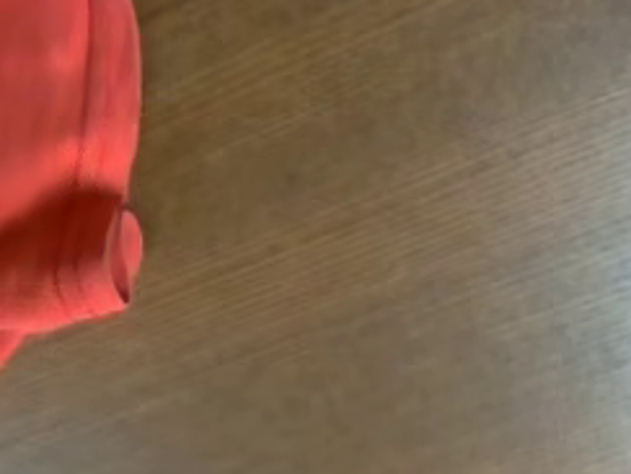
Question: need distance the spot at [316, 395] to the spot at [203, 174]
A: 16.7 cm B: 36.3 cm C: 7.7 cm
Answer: C

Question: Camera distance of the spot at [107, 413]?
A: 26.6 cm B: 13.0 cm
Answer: A

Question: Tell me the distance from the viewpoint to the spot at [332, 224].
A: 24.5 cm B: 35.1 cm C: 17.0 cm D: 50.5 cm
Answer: A

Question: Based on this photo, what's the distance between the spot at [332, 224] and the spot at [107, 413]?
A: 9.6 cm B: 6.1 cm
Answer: A

